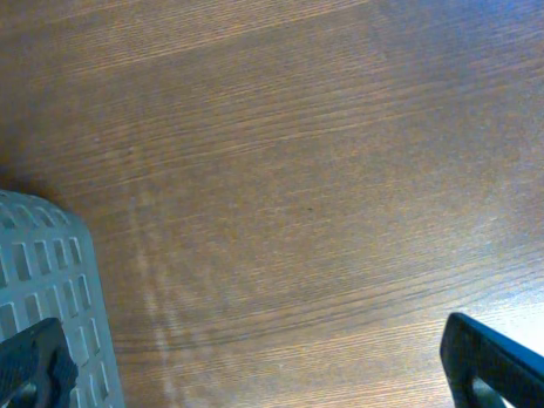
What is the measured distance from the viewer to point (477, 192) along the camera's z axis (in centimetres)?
33.0

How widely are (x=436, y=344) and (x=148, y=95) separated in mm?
342

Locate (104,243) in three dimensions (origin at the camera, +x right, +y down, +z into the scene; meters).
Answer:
(-0.160, 0.038, 0.357)

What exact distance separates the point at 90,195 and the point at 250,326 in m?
0.196

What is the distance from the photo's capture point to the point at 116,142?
0.356 meters

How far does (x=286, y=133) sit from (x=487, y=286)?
0.712 ft

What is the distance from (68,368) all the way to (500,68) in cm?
37.4

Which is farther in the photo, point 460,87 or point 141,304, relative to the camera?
point 141,304

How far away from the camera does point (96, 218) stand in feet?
1.174

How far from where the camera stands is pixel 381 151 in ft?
1.104

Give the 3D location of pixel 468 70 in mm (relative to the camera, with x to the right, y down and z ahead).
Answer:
(168, -114, 331)

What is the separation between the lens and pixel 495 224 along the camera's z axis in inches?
12.94

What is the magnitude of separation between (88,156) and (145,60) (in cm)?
10.7

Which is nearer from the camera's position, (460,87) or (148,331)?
(460,87)

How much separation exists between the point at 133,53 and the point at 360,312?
12.53 inches

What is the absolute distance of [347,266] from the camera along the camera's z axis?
0.339 metres

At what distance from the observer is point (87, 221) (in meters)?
0.359

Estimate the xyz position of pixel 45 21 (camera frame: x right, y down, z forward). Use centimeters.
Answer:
(-22.4, -18.0, 36.2)

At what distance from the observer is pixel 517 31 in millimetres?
327

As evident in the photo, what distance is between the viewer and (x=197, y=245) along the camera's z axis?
35.0cm
